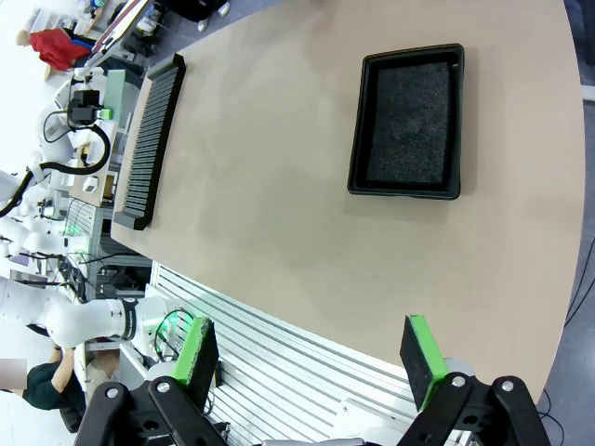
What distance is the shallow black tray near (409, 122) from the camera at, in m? ~0.374 m
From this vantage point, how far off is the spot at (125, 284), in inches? ~90.8 in
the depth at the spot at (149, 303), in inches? ~37.8 in
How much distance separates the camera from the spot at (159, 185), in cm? ~80.0 cm
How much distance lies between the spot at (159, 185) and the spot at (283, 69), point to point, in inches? ~17.7 in
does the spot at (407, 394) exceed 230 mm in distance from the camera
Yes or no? yes
